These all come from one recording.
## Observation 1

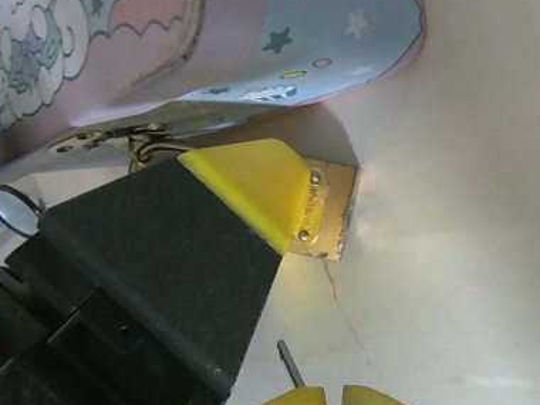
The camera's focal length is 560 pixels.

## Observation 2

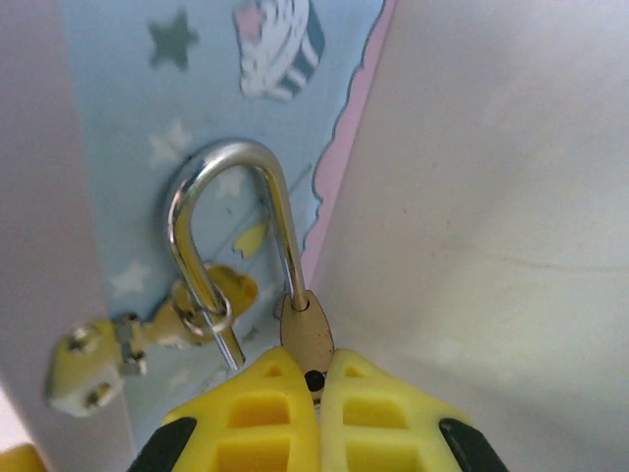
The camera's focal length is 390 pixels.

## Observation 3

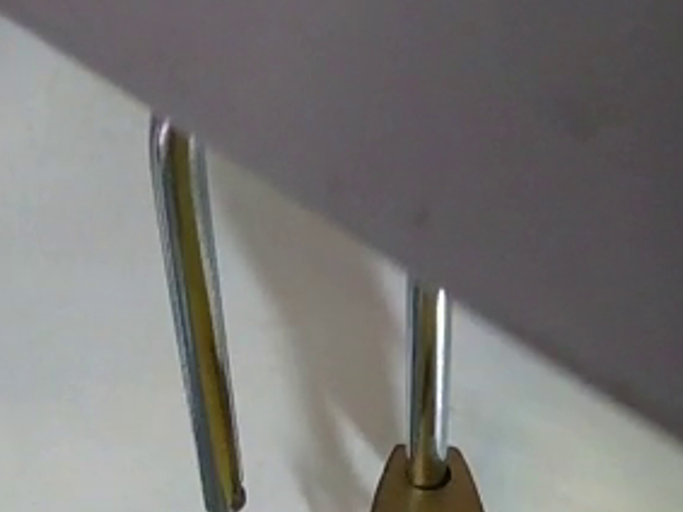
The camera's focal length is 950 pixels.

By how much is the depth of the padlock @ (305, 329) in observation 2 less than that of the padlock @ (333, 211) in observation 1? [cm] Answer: 6.4 centimetres.
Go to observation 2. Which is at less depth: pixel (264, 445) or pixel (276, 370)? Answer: Pixel (264, 445).
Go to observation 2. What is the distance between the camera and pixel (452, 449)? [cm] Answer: ~5.6 centimetres.
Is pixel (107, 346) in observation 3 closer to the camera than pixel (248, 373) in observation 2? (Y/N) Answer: N.
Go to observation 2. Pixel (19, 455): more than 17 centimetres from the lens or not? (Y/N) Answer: N.
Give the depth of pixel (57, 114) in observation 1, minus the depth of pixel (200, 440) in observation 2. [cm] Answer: 9.3 centimetres.
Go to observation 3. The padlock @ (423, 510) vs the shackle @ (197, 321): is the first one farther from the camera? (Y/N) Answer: N.
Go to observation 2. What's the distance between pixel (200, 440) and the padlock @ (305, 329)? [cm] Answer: ~4.7 centimetres.
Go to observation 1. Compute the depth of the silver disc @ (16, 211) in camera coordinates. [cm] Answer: ~37.1 centimetres.
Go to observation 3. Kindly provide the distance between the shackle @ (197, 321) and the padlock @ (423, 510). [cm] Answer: ~4.9 centimetres.
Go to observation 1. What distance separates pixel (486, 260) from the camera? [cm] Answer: ~14.3 centimetres.
